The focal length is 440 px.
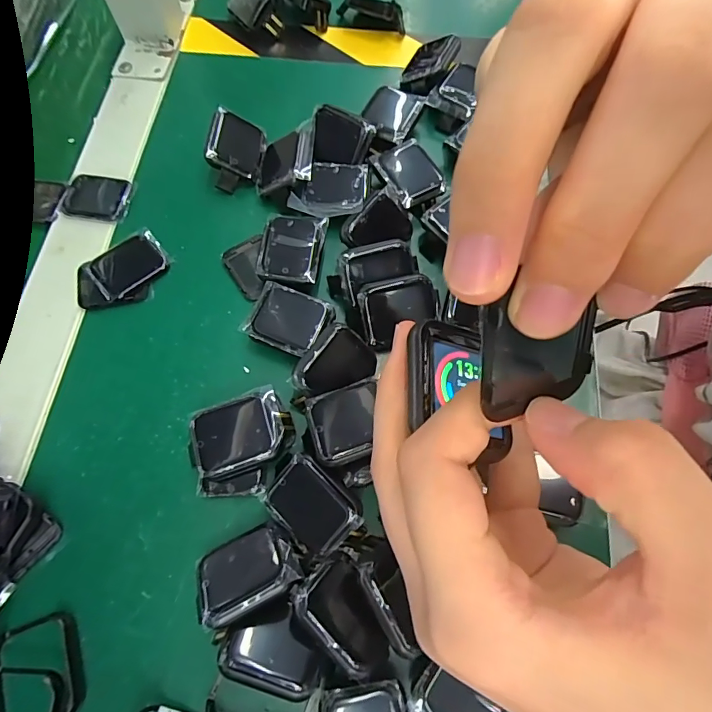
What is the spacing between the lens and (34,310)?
26.0cm

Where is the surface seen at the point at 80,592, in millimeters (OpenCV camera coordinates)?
(-131, 113, 209)

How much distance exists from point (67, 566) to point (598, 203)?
26.1 cm

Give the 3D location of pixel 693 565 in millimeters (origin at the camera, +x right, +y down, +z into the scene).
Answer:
(62, 39, 81)

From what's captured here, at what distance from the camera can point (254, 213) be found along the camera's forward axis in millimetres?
288

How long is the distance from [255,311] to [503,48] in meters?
0.186

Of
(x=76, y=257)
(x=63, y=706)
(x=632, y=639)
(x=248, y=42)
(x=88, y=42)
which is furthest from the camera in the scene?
(x=88, y=42)

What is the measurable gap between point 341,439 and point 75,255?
0.670 ft

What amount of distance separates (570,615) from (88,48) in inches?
21.53

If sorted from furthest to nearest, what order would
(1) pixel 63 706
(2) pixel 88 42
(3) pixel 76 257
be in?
1. (2) pixel 88 42
2. (3) pixel 76 257
3. (1) pixel 63 706

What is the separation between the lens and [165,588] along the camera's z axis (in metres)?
0.210

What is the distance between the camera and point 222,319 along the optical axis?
0.260 metres

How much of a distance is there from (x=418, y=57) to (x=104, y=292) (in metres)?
0.267

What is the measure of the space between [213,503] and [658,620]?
0.630 feet

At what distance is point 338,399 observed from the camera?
21.6cm

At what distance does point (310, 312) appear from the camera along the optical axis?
0.796ft

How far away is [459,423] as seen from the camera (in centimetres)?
11.2

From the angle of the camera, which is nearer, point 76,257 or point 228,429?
point 228,429

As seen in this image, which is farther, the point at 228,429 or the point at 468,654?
the point at 228,429

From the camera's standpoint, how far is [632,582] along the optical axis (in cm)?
9.0

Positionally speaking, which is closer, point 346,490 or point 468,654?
point 468,654

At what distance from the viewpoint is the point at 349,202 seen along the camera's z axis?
0.877ft

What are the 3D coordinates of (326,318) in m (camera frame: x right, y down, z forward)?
(-0.016, -0.020, 0.242)
